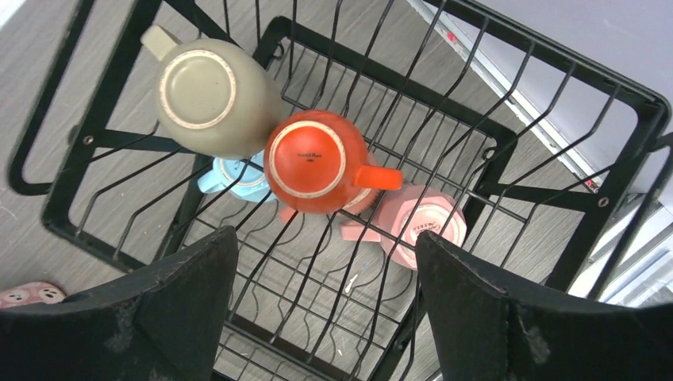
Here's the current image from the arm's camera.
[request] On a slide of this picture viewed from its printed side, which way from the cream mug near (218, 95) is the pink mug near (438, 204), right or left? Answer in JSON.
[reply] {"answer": "right"}
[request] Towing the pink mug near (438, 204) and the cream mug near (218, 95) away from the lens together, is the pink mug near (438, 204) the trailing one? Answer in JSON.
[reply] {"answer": "no"}
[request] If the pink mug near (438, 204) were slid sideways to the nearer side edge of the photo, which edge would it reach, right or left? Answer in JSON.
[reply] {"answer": "right"}
